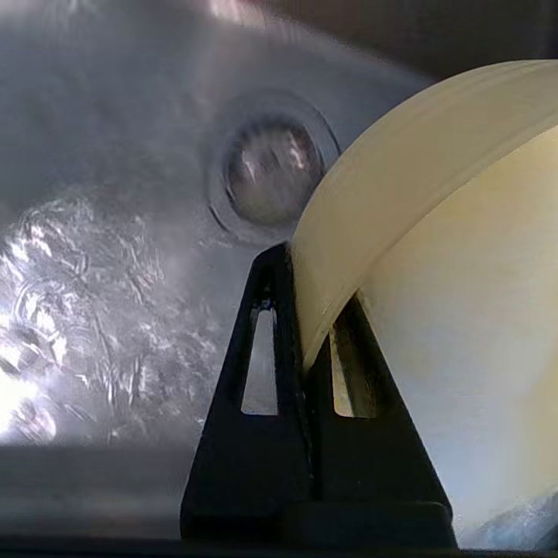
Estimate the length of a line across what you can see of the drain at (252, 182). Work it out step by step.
Actual span ~ 10.7 cm
Edges: (225, 229), (301, 100)
Span in the image = sqrt((301 - 225)**2 + (229 - 100)**2) = 150 px
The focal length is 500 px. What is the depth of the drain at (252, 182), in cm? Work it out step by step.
Distance = focal length * actual span / span in the image = 500 * 10.7 / 150 = 35.7 cm
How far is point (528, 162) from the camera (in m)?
0.135
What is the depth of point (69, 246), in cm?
31.2
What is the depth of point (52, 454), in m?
0.328
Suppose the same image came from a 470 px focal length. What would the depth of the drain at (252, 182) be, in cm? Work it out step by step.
Distance = focal length * actual span / span in the image = 470 * 10.7 / 150 = 33.5 cm
